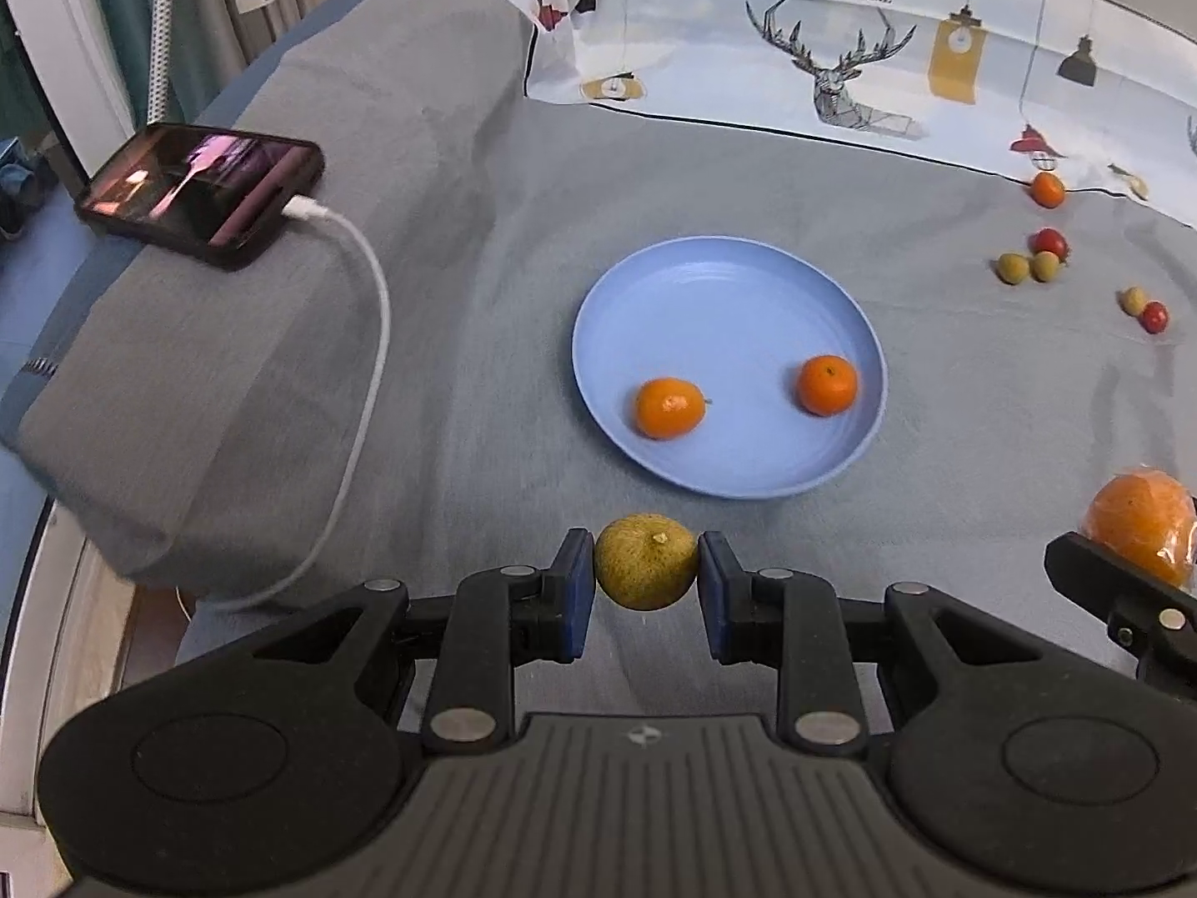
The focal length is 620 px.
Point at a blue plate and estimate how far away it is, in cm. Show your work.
Pixel: (724, 313)
Edge pixels: (573, 367), (885, 367)
Apparent size = 885 - 573 = 312 px
Real size ≈ 19.0 cm
Depth = focal length · real size / apparent size = 620 · 19.0 / 312 = 37.8 cm
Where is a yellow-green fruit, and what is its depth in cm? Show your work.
Pixel: (646, 558)
Edge pixels: (646, 514), (646, 610)
Apparent size = 610 - 514 = 96 px
Real size ≈ 2.2 cm
Depth = focal length · real size / apparent size = 620 · 2.2 / 96 = 14.2 cm
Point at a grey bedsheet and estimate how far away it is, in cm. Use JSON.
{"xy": [493, 204], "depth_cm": 42.3}
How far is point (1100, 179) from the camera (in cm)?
52.6
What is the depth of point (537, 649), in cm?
9.7
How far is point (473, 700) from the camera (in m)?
0.065
